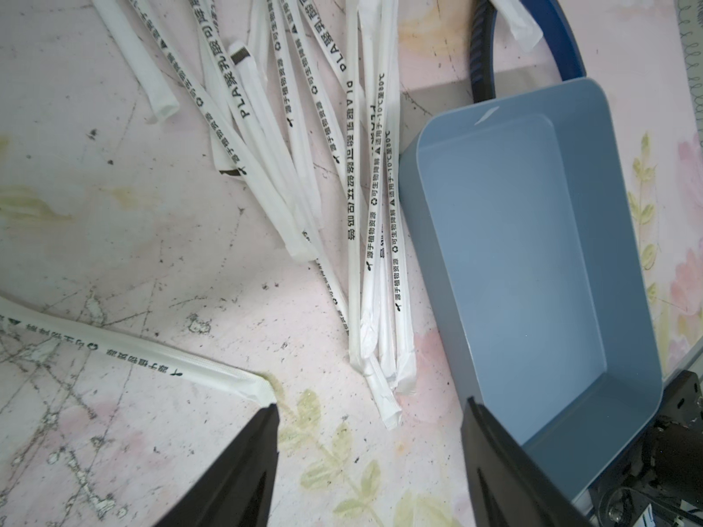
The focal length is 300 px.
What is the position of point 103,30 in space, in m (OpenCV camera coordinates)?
(-0.122, -0.108, 0.153)

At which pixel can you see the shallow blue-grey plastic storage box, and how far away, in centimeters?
[526,255], 23.6 centimeters

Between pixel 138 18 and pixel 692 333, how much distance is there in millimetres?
580

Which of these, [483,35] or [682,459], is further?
[682,459]

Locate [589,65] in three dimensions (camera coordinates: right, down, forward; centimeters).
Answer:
(23.2, -18.0, 26.5)

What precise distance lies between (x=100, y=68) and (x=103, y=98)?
0.045 feet

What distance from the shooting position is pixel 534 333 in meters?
0.239

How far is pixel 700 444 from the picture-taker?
253 millimetres

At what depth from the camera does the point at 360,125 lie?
0.194m

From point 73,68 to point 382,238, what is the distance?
17.7 centimetres

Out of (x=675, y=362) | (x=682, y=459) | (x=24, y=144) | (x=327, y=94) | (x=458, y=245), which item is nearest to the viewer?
(x=24, y=144)

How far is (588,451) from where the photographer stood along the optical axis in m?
0.225

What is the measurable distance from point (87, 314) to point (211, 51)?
0.467ft

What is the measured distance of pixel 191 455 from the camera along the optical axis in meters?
0.168

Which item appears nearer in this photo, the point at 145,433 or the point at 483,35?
the point at 145,433

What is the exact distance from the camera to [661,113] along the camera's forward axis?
30.4 centimetres

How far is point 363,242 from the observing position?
7.77 inches

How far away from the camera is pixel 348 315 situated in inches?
7.47
